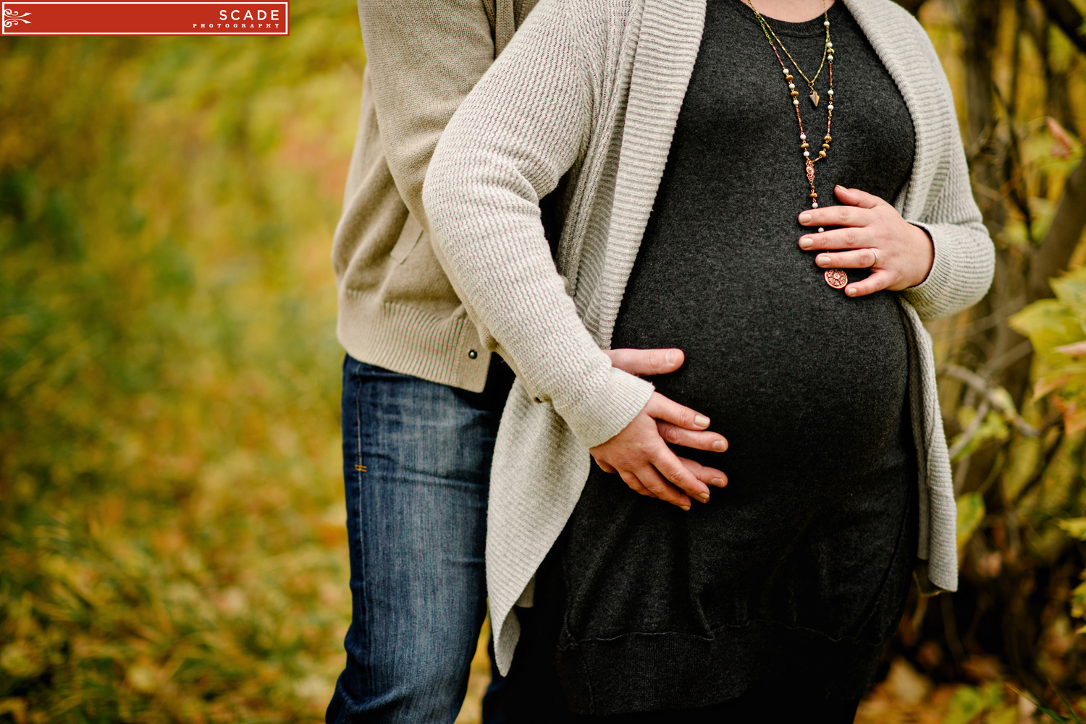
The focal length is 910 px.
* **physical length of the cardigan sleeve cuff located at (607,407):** 10.0 cm
